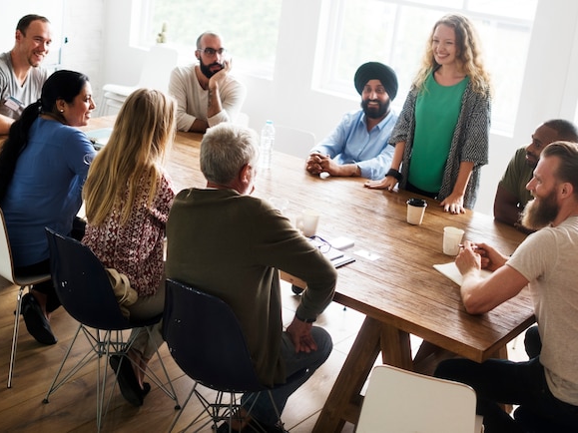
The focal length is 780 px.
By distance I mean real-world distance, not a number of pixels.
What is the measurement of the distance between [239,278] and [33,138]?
133cm

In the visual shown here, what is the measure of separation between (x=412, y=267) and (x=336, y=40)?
3.72 m

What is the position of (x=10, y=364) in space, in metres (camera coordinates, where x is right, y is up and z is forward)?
(-1.15, -0.61, 3.24)

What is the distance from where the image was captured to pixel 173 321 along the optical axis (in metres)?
2.46

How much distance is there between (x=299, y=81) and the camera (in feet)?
20.4

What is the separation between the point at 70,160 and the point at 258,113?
3.47m

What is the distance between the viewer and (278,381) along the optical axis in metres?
2.53

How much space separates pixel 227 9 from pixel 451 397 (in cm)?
538

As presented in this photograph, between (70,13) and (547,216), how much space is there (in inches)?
216

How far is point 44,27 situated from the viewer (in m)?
4.16

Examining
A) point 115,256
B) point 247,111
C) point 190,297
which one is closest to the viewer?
point 190,297

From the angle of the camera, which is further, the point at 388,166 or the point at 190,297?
the point at 388,166

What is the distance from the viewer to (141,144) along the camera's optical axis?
2.83 metres

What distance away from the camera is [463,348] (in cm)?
227

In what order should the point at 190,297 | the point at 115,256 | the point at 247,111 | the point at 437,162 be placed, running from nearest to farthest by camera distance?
the point at 190,297
the point at 115,256
the point at 437,162
the point at 247,111

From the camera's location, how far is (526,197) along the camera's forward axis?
11.3ft

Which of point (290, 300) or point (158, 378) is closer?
point (158, 378)

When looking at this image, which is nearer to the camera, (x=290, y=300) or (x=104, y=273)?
(x=104, y=273)

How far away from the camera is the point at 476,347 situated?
7.40ft

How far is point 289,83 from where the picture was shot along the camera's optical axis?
6285mm

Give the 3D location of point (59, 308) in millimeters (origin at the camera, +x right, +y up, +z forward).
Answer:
(-1136, -457, 3877)

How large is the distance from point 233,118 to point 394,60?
1758mm

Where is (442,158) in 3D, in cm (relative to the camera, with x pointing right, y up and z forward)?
(75, 28, 380)
